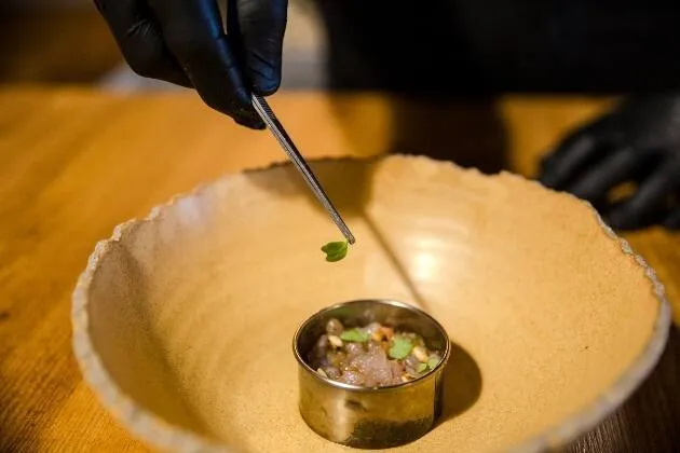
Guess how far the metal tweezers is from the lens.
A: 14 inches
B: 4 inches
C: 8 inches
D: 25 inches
D: 25 inches
